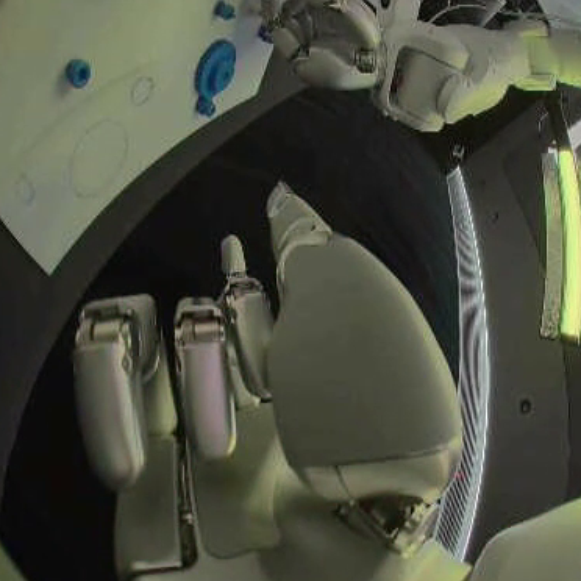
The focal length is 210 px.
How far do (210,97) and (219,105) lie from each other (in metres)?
0.069

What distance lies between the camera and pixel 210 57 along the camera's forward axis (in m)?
0.166

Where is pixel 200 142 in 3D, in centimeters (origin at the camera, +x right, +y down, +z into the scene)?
(-15.9, -20.6, 31.4)

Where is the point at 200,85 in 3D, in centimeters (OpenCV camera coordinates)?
(-10.6, -19.0, 18.6)

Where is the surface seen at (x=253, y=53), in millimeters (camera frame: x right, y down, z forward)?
(-58, -289, 238)

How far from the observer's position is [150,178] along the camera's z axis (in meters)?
0.250

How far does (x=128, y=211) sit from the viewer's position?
0.243 meters

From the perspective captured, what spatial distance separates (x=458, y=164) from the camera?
1.977 m

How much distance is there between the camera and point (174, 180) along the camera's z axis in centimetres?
31.3

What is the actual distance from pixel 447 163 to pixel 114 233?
126.25 inches

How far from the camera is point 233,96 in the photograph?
0.928 ft

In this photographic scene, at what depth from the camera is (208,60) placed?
16.7 centimetres

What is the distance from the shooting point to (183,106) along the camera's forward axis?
0.655ft

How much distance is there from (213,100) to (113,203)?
0.179 meters

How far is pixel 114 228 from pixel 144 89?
168 millimetres

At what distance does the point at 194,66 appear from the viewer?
166 millimetres
